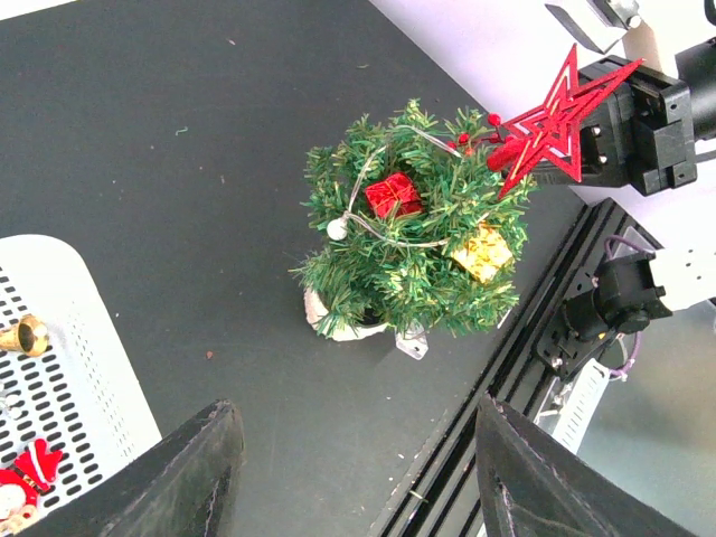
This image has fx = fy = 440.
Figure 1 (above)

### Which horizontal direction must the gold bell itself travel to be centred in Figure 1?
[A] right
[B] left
[A] right

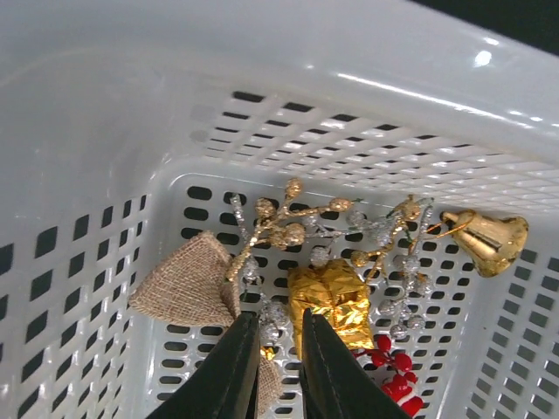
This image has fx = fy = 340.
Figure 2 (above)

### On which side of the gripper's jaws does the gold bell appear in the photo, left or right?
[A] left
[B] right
[B] right

